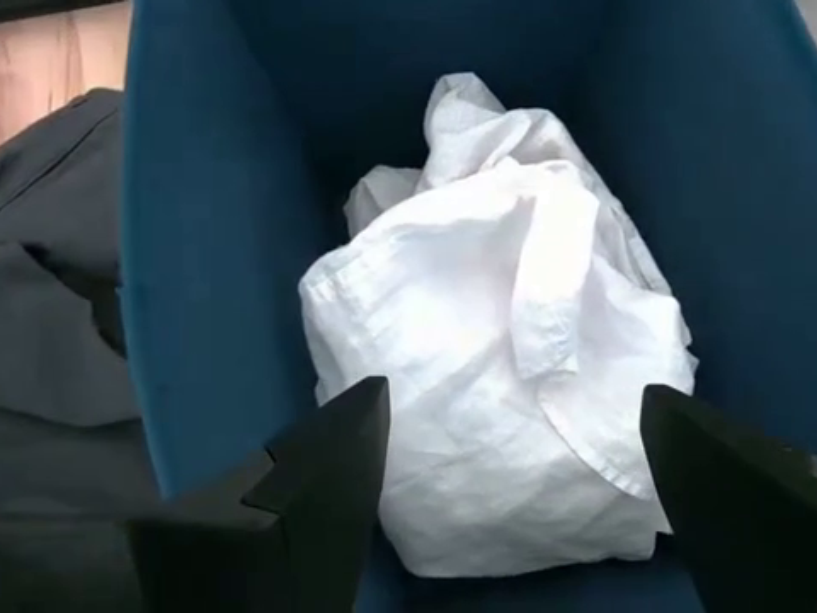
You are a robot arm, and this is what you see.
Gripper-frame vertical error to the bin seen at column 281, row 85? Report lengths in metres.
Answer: up by 0.066
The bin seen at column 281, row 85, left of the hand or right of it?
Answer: left
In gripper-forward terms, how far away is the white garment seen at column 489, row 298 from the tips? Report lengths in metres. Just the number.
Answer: 0.176
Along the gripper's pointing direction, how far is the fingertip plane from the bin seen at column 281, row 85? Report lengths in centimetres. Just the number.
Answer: 28.2
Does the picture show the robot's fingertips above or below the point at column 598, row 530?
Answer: above
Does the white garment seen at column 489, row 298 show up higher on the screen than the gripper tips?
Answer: yes
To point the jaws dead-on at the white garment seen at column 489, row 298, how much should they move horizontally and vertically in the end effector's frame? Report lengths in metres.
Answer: right by 0.001, down by 0.040
